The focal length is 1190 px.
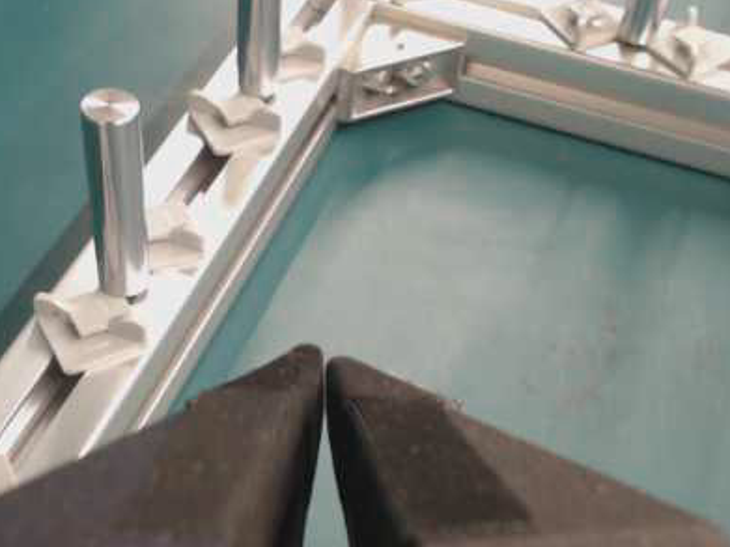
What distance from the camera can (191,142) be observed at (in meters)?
0.306

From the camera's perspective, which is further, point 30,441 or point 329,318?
point 329,318

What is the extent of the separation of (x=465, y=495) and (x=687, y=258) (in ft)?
0.863

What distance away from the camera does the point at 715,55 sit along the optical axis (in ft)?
1.204

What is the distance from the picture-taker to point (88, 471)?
95mm

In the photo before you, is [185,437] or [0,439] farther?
[0,439]

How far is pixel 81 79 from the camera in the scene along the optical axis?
1.225ft

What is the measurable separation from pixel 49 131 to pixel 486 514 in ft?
0.955

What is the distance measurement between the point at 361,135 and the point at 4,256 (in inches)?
4.51

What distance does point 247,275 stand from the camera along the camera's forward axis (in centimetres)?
31.1

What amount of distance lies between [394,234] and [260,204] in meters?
0.046

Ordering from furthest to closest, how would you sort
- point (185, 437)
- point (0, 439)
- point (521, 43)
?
point (521, 43)
point (0, 439)
point (185, 437)

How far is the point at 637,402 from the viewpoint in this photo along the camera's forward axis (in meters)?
0.300

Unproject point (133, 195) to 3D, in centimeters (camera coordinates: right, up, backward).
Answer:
(-4.8, 1.6, -24.6)

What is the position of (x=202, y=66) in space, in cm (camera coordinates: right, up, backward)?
(-5.2, 6.7, -38.3)

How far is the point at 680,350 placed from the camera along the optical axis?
314 millimetres

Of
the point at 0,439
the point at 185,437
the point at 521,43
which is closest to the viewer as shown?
the point at 185,437

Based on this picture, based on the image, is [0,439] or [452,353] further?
[452,353]

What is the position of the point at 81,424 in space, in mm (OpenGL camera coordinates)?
(-58, -31, -239)

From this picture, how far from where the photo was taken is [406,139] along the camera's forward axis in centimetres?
36.7

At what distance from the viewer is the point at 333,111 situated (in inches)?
14.02

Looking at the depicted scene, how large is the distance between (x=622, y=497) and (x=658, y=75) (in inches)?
11.15

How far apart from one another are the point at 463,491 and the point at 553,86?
0.962ft
